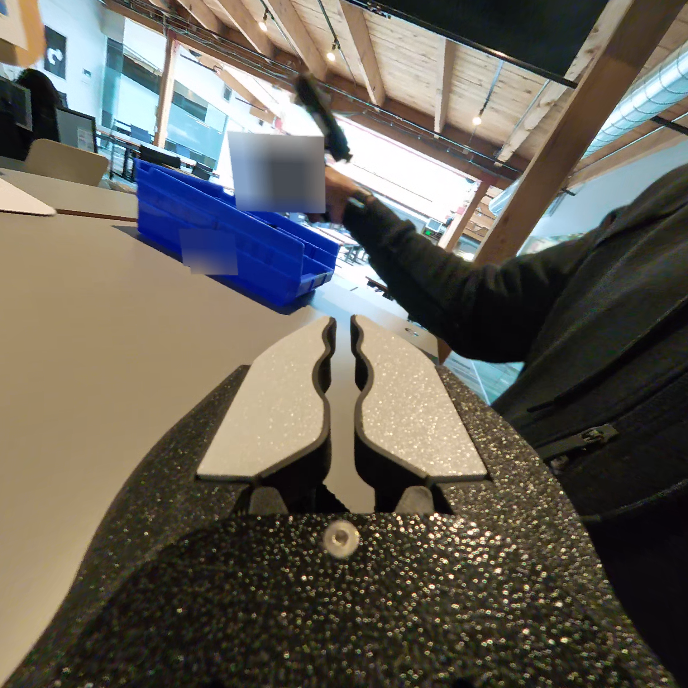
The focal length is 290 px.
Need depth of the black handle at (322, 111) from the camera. About 43.8 centimetres
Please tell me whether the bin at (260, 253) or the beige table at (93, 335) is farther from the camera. The bin
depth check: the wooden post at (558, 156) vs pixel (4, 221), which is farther The wooden post at (558, 156)
